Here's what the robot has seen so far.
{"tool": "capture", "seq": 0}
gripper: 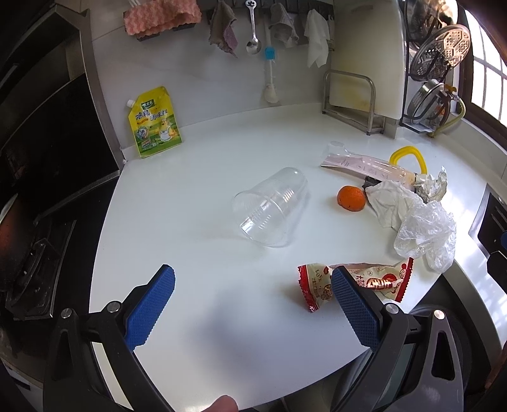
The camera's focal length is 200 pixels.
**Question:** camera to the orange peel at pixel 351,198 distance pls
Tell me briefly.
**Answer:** Approximately 9.4 inches.

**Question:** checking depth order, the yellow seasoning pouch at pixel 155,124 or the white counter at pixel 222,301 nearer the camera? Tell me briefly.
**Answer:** I'd say the white counter.

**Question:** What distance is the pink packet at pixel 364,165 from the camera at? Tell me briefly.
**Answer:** Roughly 11.6 inches.

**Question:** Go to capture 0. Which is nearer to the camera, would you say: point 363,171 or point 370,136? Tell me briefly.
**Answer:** The closer one is point 363,171.

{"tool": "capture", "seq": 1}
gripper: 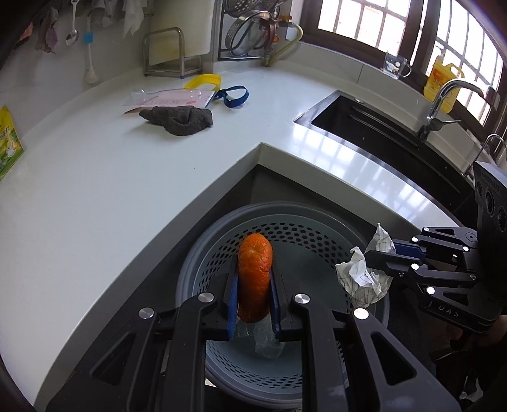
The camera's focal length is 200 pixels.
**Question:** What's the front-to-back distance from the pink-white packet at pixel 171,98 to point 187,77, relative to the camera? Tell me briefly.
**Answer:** Just about 6.6 inches.

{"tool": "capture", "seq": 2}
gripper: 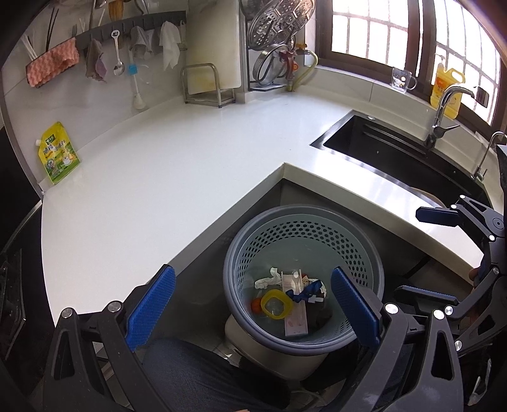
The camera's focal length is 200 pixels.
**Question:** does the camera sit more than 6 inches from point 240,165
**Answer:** Yes

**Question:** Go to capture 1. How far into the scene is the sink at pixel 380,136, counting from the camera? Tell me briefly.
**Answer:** Estimated at 20.0 inches.

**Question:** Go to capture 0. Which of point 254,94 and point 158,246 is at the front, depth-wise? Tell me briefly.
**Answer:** The nearer one is point 158,246.

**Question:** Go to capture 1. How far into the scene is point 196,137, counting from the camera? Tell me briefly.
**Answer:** It's about 9.2 inches away.

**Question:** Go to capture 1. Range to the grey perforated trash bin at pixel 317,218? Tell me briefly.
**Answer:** Looks like 10.8 inches.

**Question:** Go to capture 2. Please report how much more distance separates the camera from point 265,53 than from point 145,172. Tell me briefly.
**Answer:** by 5.0 inches

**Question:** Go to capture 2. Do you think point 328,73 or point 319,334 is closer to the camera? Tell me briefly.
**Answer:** Point 319,334 is nearer the lens.

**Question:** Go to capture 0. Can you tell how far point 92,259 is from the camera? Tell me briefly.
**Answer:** Estimated at 8.7 inches.

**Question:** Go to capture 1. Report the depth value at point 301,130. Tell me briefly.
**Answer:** Point 301,130 sits about 10.9 inches away.

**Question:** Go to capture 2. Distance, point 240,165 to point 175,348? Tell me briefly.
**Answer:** Somewhere around 13.5 inches.

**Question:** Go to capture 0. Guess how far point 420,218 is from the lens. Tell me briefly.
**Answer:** Close to 6.0 inches.

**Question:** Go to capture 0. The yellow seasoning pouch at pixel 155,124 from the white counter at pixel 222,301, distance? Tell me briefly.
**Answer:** Best guess: 18.5 inches.

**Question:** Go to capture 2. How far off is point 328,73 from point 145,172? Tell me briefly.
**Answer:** Looks like 31.3 inches.

